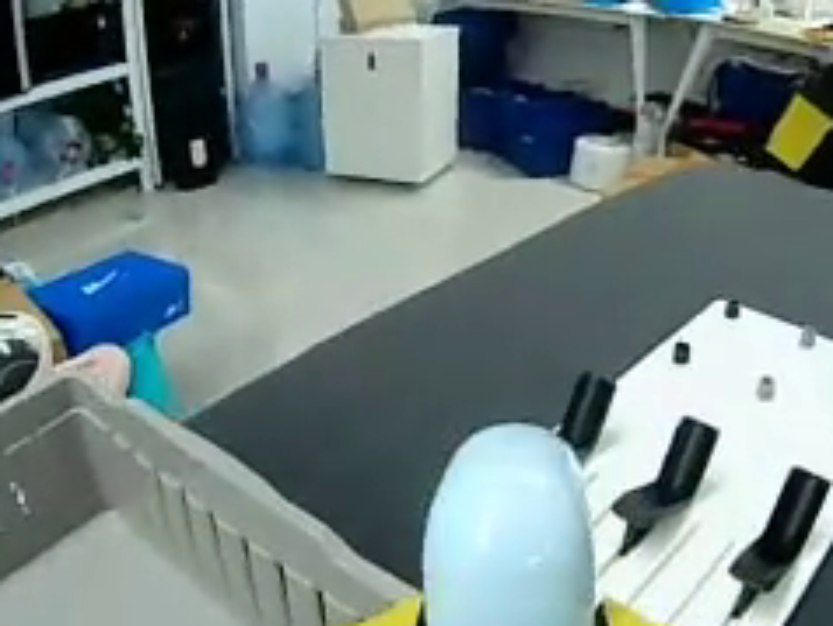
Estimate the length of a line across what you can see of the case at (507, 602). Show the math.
Real span ≈ 2.3 cm
Edge pixels: (426, 606), (598, 598)
Span in the image = √((598 − 426)² + (606 − 598)²) = 172 px
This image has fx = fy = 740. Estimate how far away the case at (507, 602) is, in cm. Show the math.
Distance = focal length × real span ÷ span in the image = 740 × 2.3 ÷ 172 = 9.9 cm
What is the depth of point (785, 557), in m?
0.298
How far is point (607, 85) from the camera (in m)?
3.424
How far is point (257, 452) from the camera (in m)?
0.389
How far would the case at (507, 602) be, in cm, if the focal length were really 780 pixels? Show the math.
Distance = focal length × real span ÷ span in the image = 780 × 2.3 ÷ 172 = 10.4 cm
